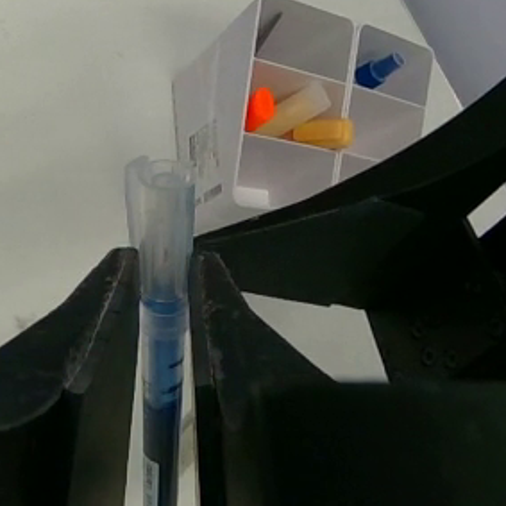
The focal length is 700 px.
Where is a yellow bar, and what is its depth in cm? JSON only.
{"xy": [324, 131], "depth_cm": 54.0}
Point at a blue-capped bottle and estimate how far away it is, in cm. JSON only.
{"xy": [379, 72], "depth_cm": 58.6}
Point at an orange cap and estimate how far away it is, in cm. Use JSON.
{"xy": [258, 109], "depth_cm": 50.4}
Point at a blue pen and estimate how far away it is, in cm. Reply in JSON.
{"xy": [160, 442], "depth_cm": 16.0}
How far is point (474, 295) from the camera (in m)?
0.207
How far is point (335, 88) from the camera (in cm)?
55.3
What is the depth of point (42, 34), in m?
0.551
